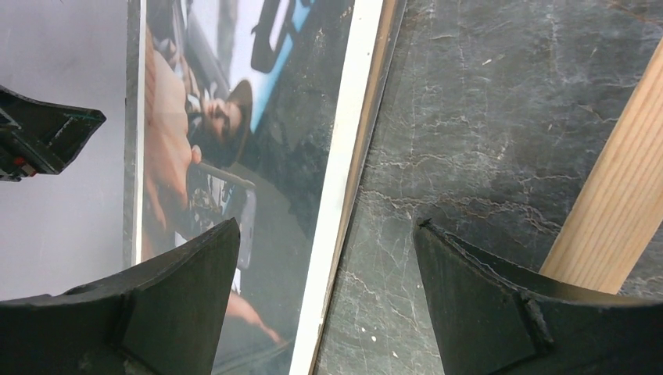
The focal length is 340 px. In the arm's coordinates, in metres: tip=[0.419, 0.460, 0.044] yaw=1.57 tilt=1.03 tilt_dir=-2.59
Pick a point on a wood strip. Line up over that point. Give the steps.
Wood strip: pixel (615, 216)
Where the gripper would land: (368, 217)
Error right in the picture: about 0.098 m
Error up in the picture: about 0.011 m
Picture right, in the arm's axes = (cos(yaw), sin(yaw)) = (cos(1.57), sin(1.57)) = (0.001, 1.000)
Picture up, in the arm's axes = (-sin(yaw), cos(yaw)) = (-1.000, 0.001)
Move = error right * picture right + error up * picture up = 0.098 * (0.001, 1.000) + 0.011 * (-1.000, 0.001) = (-0.011, 0.098) m
New position = tip + move = (0.419, 0.460) + (-0.011, 0.098) = (0.408, 0.558) m
Length of the move = sqrt((-0.011)^2 + 0.098^2) = 0.099 m
Lined up to begin with (within 0.02 m)? 0.099 >= 0.02, so no
